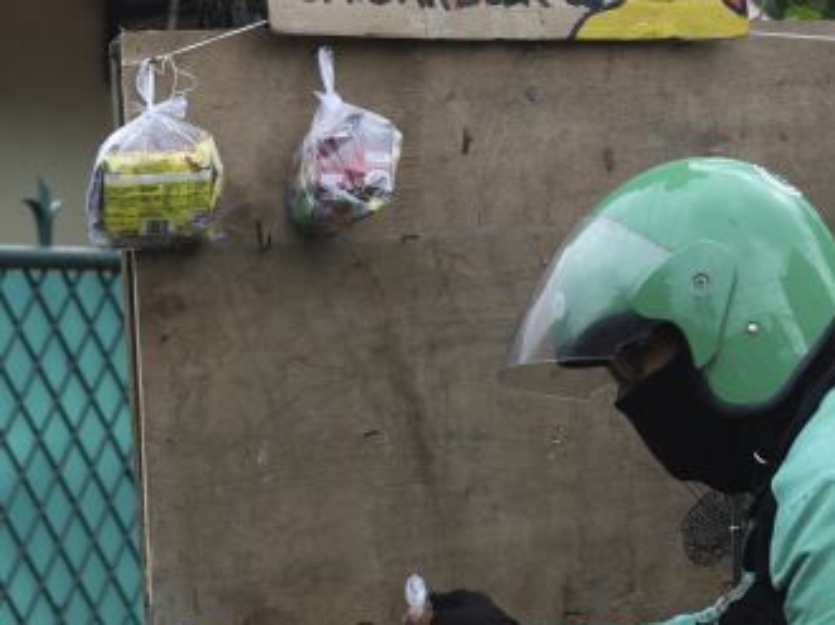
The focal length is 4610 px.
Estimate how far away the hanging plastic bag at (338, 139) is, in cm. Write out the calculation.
Edge pixels: (331, 48), (294, 223)
True size ≈ 23.4 cm
Size in pixels = √((331 - 294)² + (223 - 48)²) = 179 px
Depth = focal length · true size / size in pixels = 4610 · 23.4 / 179 = 602.6 cm
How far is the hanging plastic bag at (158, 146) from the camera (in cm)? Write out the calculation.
Edge pixels: (151, 59), (151, 246)
True size ≈ 23.9 cm
Size in pixels = 246 - 59 = 187 px
Depth = focal length · true size / size in pixels = 4610 · 23.9 / 187 = 589.2 cm
